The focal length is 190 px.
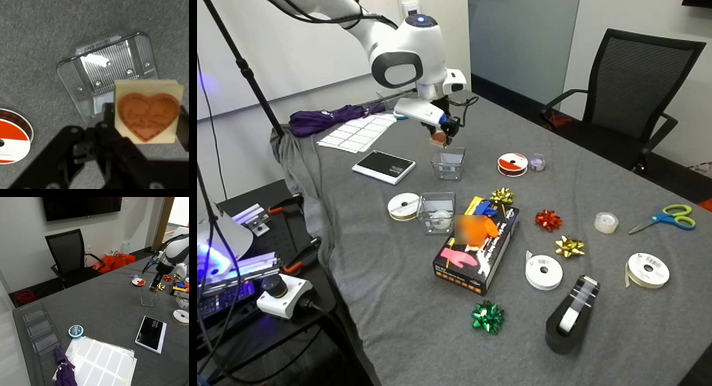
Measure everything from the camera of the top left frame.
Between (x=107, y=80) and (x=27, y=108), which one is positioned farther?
(x=27, y=108)

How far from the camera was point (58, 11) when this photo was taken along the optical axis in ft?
0.817

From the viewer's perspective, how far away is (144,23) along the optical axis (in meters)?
0.257

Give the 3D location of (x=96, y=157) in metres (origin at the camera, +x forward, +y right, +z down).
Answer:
(0.121, 0.001, 0.040)

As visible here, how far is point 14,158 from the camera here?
34.5cm

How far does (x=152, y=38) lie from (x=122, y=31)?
4.3 centimetres

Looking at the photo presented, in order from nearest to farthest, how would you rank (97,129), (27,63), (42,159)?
(42,159), (97,129), (27,63)

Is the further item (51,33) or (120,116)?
(51,33)

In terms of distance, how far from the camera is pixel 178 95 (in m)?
0.137

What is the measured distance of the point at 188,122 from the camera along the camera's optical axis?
131 millimetres

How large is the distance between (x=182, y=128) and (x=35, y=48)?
216 mm

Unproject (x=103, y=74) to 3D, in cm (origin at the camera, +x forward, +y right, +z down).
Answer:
(27.8, 1.3, -2.9)

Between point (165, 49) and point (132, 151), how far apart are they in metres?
0.224

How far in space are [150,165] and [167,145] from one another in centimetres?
33.0

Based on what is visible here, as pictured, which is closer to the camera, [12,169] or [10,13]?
[10,13]

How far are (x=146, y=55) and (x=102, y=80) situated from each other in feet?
0.236

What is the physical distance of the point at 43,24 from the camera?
0.843 ft

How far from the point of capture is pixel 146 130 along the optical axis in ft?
0.473

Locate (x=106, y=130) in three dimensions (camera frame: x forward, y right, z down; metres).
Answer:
(0.118, 0.007, 0.022)

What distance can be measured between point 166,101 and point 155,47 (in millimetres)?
160

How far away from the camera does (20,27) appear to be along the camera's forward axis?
0.848 feet

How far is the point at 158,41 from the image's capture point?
0.883 feet

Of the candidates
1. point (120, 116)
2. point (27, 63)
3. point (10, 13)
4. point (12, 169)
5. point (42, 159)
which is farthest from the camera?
point (12, 169)
